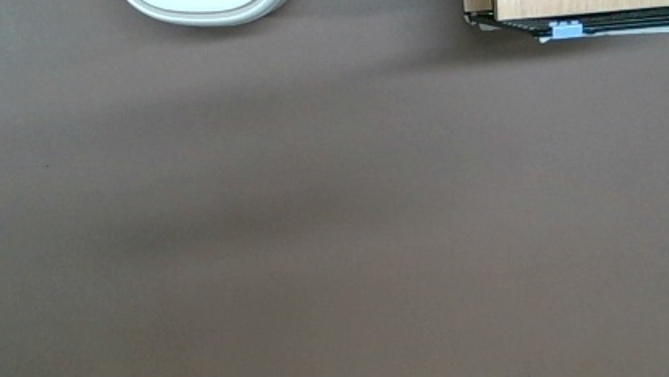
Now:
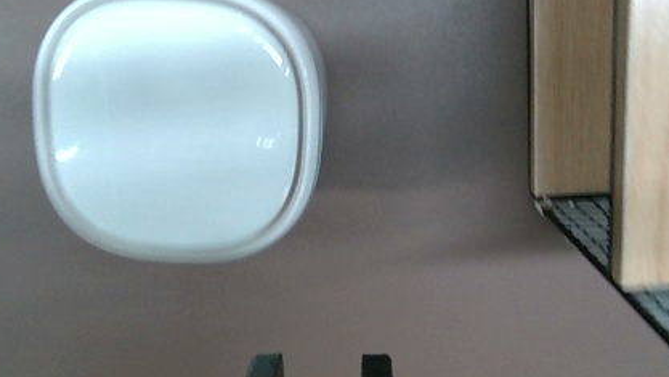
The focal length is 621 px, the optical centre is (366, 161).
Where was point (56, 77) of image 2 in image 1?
out of view
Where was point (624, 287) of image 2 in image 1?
[499, 21]
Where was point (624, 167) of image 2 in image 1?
out of view
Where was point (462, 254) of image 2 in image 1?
[413, 67]
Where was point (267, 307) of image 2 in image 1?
[264, 113]
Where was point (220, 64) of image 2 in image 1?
out of view
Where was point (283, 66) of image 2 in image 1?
out of view
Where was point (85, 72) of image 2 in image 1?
out of view
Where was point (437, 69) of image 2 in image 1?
out of view
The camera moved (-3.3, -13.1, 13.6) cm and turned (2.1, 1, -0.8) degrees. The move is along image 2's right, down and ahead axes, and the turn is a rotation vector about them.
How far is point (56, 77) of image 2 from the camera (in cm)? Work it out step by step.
Match in image 1: out of view, so can't triangulate
Estimated depth ≈ 27.6 cm
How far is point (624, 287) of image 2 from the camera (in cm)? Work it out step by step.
Match in image 1: (499, 21)
Lens distortion: small
Corrected for the turn = (499, 21) rotated by (-2.1, -1, 0.8) degrees = (489, 47)
Disparity in y = 47 - 287 = -240 px
Pixels from centre = 47 - 161 = -114 px
Depth = (focal length · move down - pixels from centre · move ahead) / disparity = (621 · (-13.1) - (-114) · 13.6) / (-240) = (-8135.1 - (-1550.4)) / (-240) = -6584.7 / (-240) = 27.4 cm
